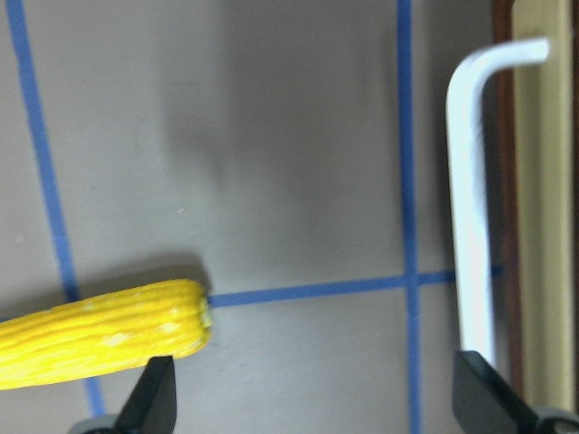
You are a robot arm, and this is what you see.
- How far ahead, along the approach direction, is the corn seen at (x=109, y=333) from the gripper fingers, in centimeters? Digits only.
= 10.9
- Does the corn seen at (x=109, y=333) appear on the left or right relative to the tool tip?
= left
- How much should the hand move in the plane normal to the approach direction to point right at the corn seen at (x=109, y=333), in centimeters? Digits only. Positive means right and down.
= [-11.3, 3.5]
